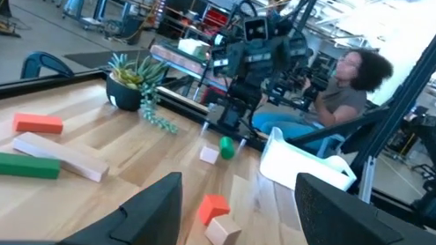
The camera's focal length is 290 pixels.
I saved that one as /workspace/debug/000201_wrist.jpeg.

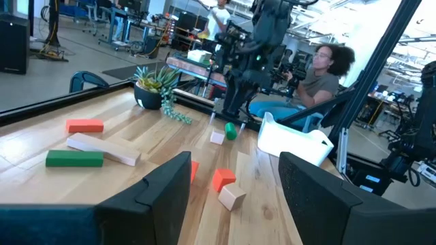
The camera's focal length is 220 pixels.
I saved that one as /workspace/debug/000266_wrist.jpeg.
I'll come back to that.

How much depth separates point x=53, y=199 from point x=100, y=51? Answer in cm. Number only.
443.0
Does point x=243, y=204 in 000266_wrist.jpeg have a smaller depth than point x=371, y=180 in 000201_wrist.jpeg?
yes
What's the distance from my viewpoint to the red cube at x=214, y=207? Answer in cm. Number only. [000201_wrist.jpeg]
38.2
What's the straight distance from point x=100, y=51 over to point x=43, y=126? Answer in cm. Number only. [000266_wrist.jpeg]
509.8
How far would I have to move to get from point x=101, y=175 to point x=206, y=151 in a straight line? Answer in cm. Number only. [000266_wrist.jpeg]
23.9
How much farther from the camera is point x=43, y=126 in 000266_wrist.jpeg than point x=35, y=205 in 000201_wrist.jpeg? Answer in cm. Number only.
10.3
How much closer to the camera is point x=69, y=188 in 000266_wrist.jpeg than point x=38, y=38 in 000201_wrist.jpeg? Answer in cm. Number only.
351.0
